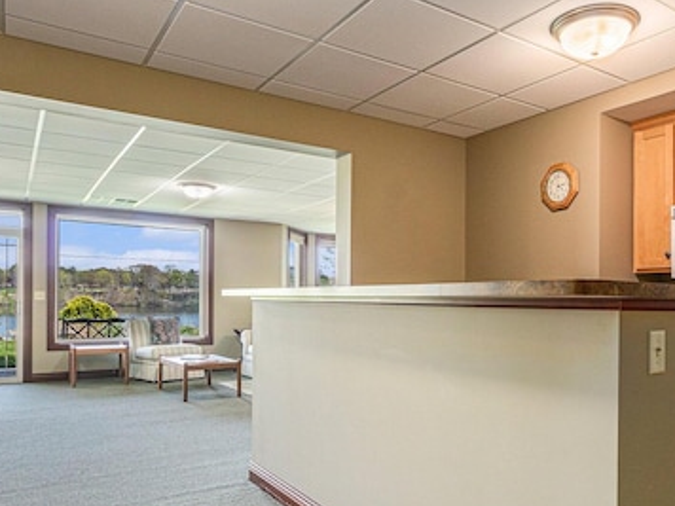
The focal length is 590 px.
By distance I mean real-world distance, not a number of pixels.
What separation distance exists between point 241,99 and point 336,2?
1347 millimetres

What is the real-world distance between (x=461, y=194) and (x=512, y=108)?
3.08 ft

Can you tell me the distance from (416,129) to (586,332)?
327cm

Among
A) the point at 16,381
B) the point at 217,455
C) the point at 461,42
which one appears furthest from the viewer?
the point at 16,381

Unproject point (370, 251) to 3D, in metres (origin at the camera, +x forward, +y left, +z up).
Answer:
(4.29, -0.26, 0.01)

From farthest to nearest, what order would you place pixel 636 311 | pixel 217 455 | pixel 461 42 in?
pixel 217 455 → pixel 461 42 → pixel 636 311

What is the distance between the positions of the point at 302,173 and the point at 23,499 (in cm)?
360

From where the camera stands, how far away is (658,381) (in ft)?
4.85

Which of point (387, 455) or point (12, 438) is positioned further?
point (12, 438)

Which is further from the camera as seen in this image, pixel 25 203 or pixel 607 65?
pixel 25 203

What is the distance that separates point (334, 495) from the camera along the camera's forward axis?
8.95 ft

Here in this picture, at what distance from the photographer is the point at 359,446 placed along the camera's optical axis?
256 cm

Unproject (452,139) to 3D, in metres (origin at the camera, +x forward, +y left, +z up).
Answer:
(4.71, -0.93, 0.90)

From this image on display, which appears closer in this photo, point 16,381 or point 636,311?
point 636,311

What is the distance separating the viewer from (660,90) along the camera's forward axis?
3155 mm

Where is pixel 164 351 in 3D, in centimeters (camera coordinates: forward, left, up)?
(832, 222, -133)

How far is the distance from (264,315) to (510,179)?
2039 millimetres

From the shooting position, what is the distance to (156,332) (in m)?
9.37

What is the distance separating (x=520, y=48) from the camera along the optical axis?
3.04 metres

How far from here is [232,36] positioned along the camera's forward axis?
3.18 meters

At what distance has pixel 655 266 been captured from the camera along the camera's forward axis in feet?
11.1

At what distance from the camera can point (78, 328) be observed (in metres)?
8.99

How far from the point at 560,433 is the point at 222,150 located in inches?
169
